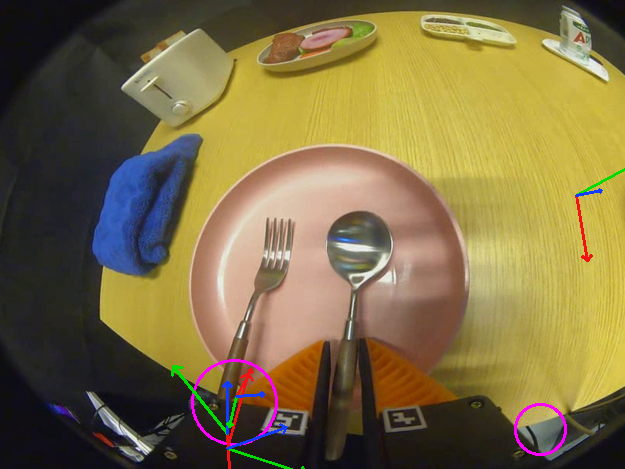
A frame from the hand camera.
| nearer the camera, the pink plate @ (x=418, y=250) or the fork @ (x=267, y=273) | the pink plate |
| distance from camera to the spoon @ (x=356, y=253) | 15.8 cm |
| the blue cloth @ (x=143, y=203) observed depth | 22.2 cm |
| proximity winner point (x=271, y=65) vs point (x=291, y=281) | point (x=291, y=281) |
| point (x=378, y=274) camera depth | 15.5 cm |
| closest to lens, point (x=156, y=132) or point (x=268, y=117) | point (x=268, y=117) |
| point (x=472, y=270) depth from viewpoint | 13.8 cm |
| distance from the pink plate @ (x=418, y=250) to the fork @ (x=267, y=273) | 11.1 cm |
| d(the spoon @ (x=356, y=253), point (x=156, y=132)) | 51.6 cm |
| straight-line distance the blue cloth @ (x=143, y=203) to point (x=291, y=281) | 19.1 cm |
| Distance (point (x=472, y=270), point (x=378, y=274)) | 6.4 cm |
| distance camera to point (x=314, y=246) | 18.3 cm |
